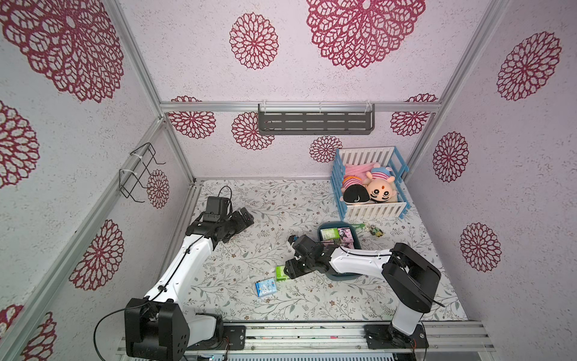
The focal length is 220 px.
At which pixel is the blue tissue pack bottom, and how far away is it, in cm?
(264, 287), 84.0 cm
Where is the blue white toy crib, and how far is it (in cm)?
(344, 156), 109.9 cm
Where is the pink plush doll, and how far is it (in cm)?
(353, 191), 103.1 cm
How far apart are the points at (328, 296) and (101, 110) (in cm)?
97.4
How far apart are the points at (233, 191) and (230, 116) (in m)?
0.381
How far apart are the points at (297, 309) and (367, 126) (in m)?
0.786
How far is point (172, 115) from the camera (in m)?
0.990
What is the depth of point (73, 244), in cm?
56.8
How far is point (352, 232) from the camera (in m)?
0.959
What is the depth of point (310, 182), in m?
1.230
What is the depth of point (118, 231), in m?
0.748
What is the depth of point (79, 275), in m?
0.605
